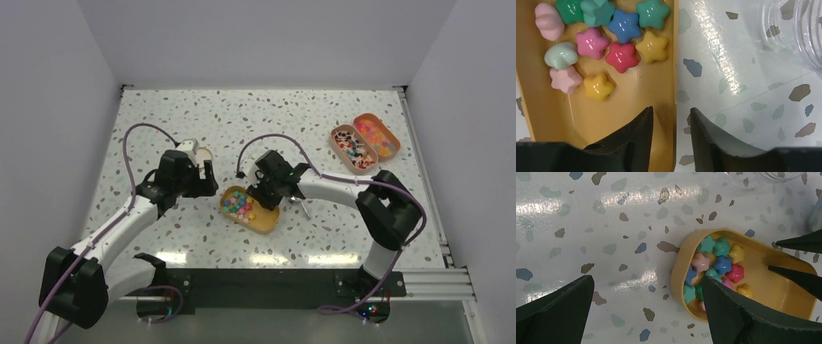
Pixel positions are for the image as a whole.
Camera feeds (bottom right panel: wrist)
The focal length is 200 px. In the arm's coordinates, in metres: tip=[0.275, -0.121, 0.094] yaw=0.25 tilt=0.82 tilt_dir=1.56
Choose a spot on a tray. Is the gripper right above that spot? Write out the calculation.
Tray: pixel (788, 296)
Spot straight below the gripper: (630, 263)
Offset right in the picture ≈ 0.224 m
Offset up in the picture ≈ -0.055 m
Picture right, in the arm's axes = (cos(yaw), sin(yaw)) = (cos(0.25), sin(0.25)) = (0.969, 0.247)
Picture up, in the arm's axes = (-sin(yaw), cos(yaw)) = (-0.247, 0.969)
Move = offset right * picture right + offset up * picture up = 0.224 * (0.969, 0.247) + (-0.055) * (-0.247, 0.969) = (0.231, 0.002) m
Target = tip + move = (0.275, -0.121) + (0.231, 0.002) = (0.506, -0.119) m
Distance to move = sqrt(0.231^2 + 0.002^2) = 0.231 m
Lined up (within 0.02 m)? 0.231 >= 0.02, so no
